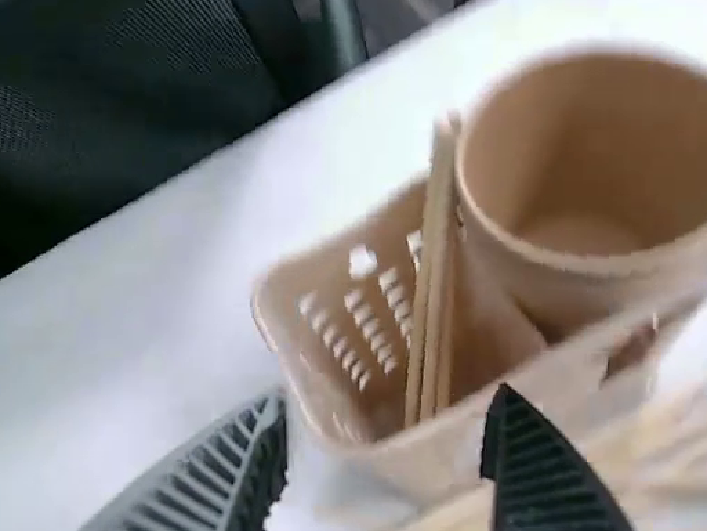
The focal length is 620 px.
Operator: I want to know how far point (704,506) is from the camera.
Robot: 0.283 m.
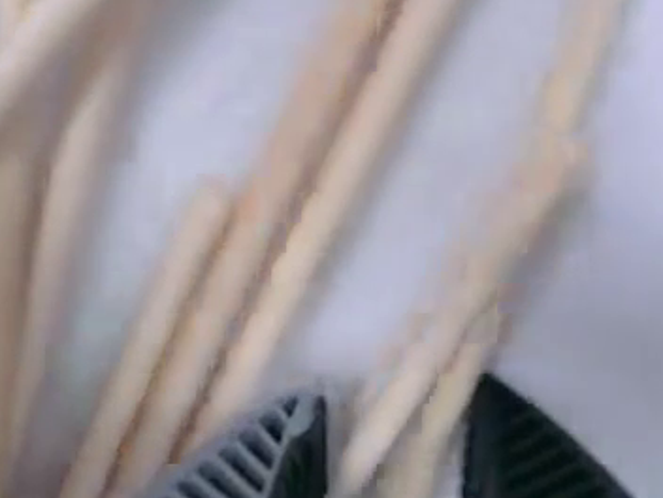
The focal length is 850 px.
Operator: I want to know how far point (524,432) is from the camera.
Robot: 0.112 m.
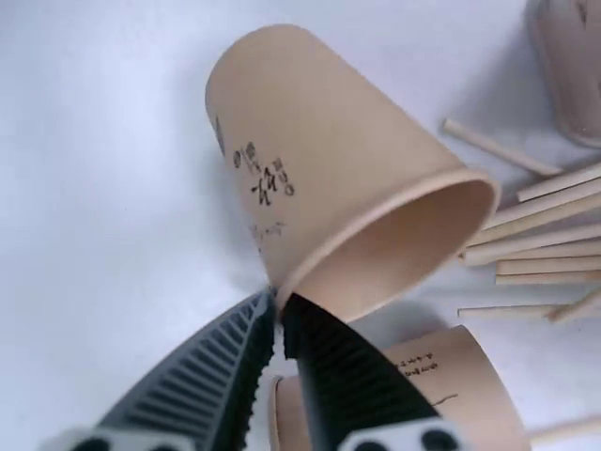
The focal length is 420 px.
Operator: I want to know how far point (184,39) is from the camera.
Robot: 0.191 m.
